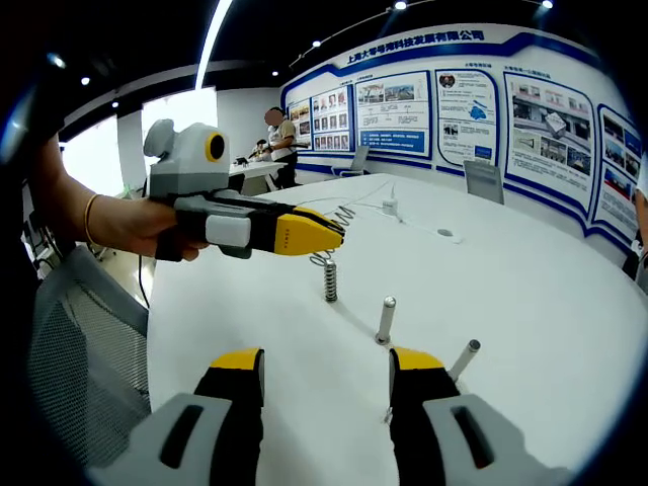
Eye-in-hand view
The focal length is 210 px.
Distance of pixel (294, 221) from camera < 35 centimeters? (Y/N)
Y

